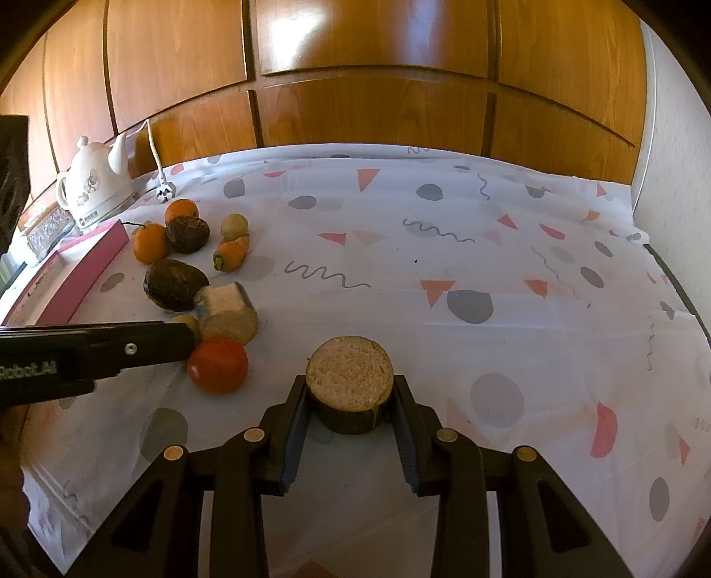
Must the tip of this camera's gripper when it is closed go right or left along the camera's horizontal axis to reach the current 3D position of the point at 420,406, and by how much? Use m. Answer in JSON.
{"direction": "right", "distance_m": 0.025}

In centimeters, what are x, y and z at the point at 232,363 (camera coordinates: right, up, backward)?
(-5.4, -2.4, -11.6)

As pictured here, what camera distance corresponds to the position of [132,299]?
172 mm

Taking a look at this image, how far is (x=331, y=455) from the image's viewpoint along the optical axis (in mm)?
102

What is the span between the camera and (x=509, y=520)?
0.05m

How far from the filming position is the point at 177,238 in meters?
0.20

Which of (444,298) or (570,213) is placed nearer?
(444,298)

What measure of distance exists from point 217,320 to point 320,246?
0.11m

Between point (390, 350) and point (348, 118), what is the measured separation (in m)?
0.39

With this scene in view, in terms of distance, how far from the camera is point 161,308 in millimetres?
165

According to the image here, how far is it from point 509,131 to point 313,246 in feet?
1.30

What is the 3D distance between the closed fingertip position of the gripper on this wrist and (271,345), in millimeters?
49

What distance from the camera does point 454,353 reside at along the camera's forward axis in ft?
0.45

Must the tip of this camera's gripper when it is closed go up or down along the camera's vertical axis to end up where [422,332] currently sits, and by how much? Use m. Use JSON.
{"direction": "up", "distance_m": 0.024}

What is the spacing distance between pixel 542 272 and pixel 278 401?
218mm

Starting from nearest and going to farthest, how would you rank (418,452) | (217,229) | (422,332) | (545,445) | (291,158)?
(418,452), (545,445), (422,332), (217,229), (291,158)

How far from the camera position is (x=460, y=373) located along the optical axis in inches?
5.02

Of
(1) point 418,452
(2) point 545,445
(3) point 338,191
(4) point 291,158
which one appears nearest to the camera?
(1) point 418,452

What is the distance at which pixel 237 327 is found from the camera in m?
0.14

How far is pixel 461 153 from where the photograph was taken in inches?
14.17

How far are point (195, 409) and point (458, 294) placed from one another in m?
0.17

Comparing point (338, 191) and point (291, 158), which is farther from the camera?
point (291, 158)

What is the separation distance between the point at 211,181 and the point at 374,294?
36.2 cm

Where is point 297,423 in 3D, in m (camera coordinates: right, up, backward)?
(-0.018, -0.038, -0.087)

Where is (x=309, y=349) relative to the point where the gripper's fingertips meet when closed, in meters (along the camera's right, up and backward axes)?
(-0.022, 0.016, -0.013)

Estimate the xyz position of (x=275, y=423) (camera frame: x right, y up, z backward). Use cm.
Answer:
(-2.5, -3.8, -8.5)

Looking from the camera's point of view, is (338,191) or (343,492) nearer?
(343,492)
